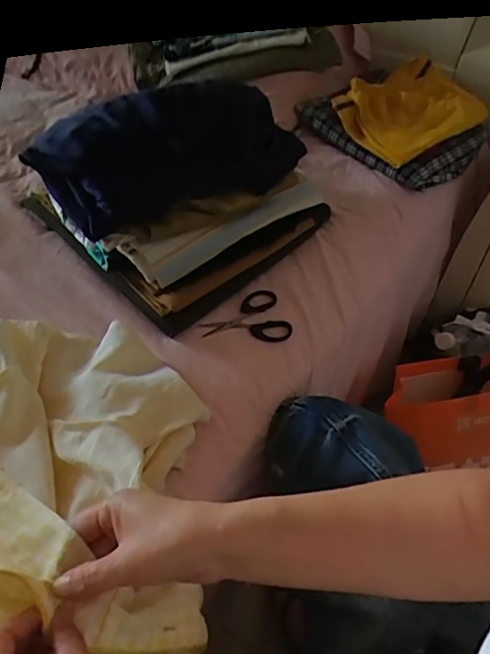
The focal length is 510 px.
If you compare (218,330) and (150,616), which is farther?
(218,330)

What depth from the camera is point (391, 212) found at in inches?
31.28

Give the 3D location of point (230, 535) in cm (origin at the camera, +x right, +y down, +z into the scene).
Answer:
(-0.9, 12.9, 31.6)

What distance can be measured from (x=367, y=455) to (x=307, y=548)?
0.195 meters

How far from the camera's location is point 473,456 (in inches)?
28.58

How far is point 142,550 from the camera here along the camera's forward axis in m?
0.318

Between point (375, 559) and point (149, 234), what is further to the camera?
point (149, 234)

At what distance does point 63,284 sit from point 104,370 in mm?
154

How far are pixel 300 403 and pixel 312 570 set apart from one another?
239 millimetres

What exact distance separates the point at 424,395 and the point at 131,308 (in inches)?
19.02

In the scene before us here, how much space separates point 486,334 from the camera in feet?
2.922

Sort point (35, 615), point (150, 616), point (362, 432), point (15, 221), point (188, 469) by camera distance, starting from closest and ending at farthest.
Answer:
point (35, 615) < point (150, 616) < point (188, 469) < point (362, 432) < point (15, 221)

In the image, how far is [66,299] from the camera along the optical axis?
566 millimetres

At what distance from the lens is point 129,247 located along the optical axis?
1.776 ft

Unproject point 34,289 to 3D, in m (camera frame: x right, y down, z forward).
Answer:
(-0.233, -0.042, 0.566)

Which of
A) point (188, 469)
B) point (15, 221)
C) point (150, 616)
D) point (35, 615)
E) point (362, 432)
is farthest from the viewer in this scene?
point (15, 221)

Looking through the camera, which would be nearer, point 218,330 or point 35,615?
point 35,615

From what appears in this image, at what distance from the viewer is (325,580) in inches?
13.03

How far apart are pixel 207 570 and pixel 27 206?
50.1cm

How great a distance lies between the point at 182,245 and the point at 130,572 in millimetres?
321

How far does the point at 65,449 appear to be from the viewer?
0.425 m

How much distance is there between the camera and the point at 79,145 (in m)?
0.517

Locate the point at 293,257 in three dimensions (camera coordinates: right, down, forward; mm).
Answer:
(62, -90, 661)
